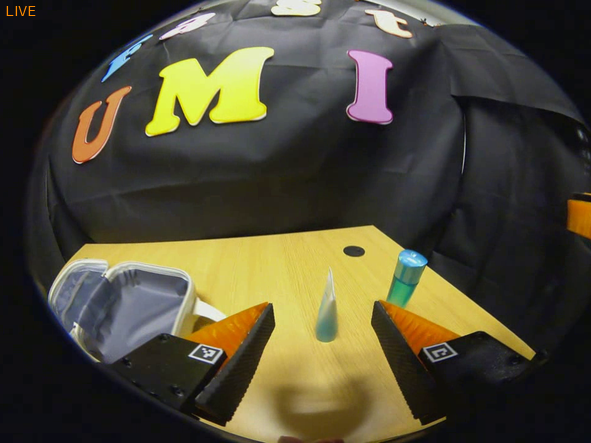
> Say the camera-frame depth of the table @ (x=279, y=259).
16.9 inches.
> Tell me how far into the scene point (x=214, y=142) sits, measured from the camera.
16.6 inches.
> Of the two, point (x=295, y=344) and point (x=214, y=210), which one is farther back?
Point (x=214, y=210).
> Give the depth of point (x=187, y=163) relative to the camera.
16.7 inches.
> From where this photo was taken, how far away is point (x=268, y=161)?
18.3 inches.
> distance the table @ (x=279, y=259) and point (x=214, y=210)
9.0 inches.
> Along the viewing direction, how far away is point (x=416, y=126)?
19.1 inches.
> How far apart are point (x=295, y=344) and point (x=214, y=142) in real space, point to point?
19.4 inches.
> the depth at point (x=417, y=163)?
20.5 inches.
